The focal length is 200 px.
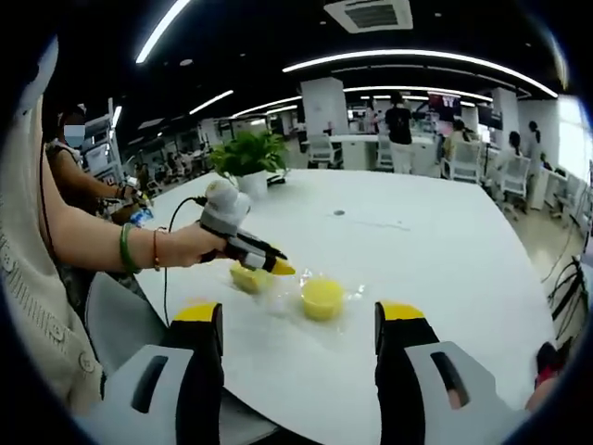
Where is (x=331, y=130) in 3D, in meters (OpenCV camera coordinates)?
(0.923, -2.472, 4.992)

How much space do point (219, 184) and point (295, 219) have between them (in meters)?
0.434

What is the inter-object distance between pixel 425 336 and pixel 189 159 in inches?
232.31

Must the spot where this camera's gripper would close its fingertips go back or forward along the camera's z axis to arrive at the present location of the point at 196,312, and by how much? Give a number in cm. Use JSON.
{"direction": "back", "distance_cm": 4.0}

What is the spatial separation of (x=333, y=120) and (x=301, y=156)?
1567 mm

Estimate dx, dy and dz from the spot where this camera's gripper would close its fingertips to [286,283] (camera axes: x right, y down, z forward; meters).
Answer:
(-0.035, 0.083, 0.282)

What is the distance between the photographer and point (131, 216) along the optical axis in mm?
964

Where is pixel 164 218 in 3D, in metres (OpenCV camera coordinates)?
(-0.742, -0.006, 0.910)

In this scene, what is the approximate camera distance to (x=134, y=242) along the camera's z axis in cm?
21.0

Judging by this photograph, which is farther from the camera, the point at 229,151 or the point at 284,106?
the point at 284,106

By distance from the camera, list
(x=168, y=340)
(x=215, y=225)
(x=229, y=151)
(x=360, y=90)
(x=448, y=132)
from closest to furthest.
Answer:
1. (x=168, y=340)
2. (x=215, y=225)
3. (x=229, y=151)
4. (x=448, y=132)
5. (x=360, y=90)

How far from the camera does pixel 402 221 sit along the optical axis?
563 mm

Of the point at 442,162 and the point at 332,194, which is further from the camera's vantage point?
the point at 442,162

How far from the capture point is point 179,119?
4299 mm

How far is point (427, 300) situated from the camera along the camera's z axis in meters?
0.292

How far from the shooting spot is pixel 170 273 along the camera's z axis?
0.475 metres

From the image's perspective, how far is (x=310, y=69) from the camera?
4.130 metres

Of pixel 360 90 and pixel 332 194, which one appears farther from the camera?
pixel 360 90

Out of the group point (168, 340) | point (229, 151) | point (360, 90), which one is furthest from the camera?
point (360, 90)

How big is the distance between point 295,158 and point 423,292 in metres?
4.512

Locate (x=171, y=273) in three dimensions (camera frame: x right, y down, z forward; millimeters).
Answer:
(-372, 158, 477)

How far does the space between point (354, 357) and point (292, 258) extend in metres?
0.295

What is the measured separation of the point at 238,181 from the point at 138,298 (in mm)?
662

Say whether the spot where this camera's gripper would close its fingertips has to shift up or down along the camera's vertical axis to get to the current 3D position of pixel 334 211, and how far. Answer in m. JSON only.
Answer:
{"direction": "up", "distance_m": 0.083}

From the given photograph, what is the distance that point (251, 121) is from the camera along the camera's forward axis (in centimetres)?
506.9

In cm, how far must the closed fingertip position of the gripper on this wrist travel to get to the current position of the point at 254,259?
19.6

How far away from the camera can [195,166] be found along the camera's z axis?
4.906 m
